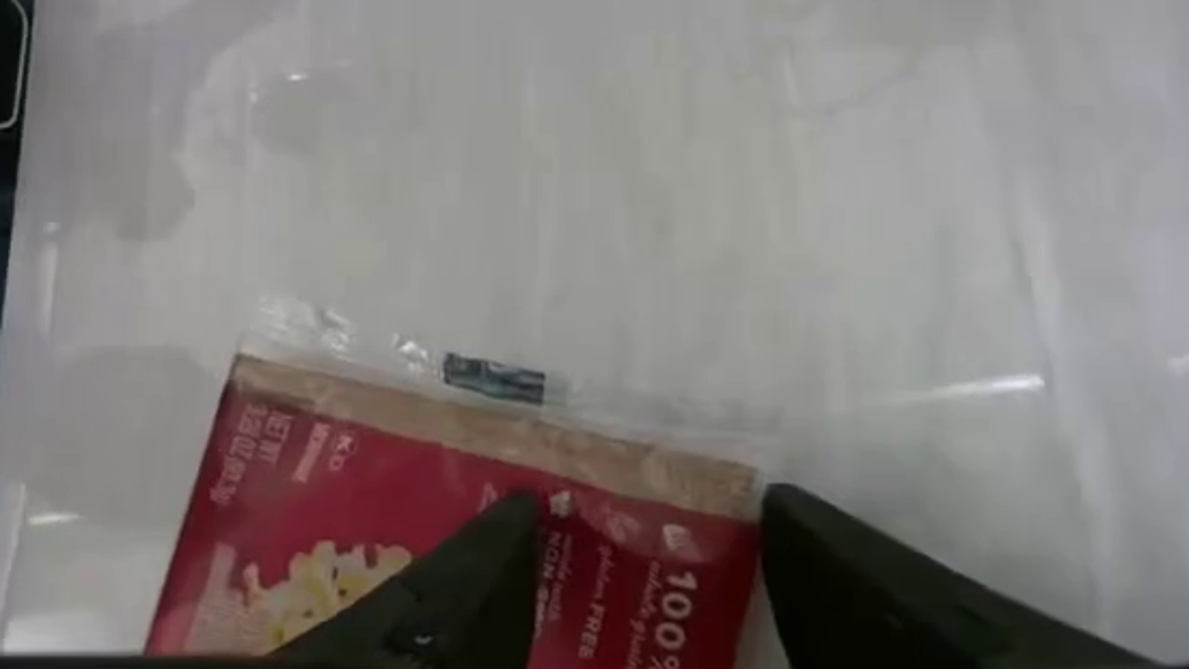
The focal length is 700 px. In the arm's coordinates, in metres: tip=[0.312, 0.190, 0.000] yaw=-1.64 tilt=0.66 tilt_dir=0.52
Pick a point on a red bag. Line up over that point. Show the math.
Red bag: at (600, 626)
Where the gripper would land: (649, 509)
Offset right in the image ≈ -0.004 m
Offset up in the image ≈ -0.016 m
Image right, in the arm's axes = (cos(yaw), sin(yaw)) = (cos(-1.64), sin(-1.64)) = (-0.069, -0.998)
Image up, in the arm's axes = (-sin(yaw), cos(yaw)) = (0.998, -0.069)
Move = offset right * image right + offset up * image up = -0.004 * (-0.069, -0.998) + (-0.016) * (0.998, -0.069) = (-0.016, 0.005) m
Goal = tip + move = (0.312, 0.190) + (-0.016, 0.005) = (0.296, 0.195) m
Length of the move = sqrt((-0.016)^2 + 0.005^2) = 0.017 m
Lined up before moving (within 0.02 m)? 0.017 < 0.02, so yes
